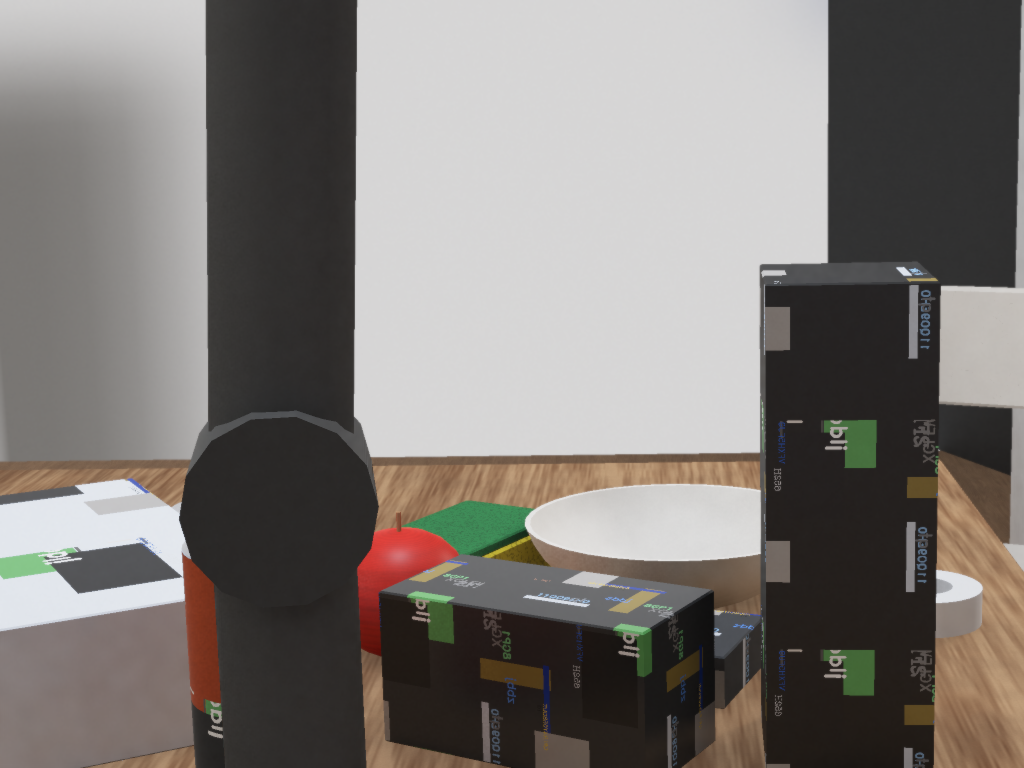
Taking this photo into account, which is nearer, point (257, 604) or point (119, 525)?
point (257, 604)

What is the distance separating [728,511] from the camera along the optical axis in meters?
1.061

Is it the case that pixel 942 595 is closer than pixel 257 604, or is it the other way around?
pixel 257 604

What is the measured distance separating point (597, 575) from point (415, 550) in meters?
0.124

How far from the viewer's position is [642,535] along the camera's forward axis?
1061mm

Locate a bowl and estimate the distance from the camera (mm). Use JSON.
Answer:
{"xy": [658, 535], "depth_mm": 1062}

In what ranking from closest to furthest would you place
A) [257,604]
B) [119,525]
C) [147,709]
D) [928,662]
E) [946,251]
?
[257,604]
[928,662]
[147,709]
[119,525]
[946,251]

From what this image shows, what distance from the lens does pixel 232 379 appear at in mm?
559

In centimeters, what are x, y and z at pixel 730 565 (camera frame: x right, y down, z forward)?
(11.4, 9.5, 91.7)

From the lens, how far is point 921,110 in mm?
5310

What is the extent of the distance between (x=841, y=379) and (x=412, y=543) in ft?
0.886

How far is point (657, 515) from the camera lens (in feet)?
3.510

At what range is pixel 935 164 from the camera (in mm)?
5261

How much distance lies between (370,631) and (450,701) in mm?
118

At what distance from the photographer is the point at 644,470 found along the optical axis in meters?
1.305

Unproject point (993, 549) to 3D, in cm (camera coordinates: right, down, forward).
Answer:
(29.4, 10.1, 107.0)

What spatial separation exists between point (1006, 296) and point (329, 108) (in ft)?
7.138

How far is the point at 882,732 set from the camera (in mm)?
729
